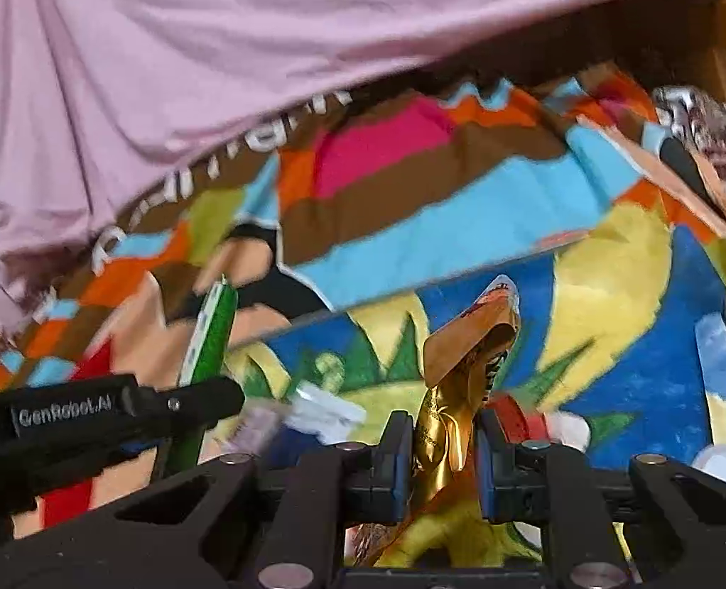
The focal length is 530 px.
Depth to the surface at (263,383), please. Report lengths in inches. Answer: Approx. 16 in
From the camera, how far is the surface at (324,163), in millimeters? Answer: Approx. 530 mm
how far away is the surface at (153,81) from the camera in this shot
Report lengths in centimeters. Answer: Approx. 70 cm
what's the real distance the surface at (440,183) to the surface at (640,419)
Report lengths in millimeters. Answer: Approx. 290 mm
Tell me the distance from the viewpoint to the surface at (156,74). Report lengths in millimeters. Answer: Approx. 700 mm
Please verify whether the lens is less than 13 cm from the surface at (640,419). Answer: No
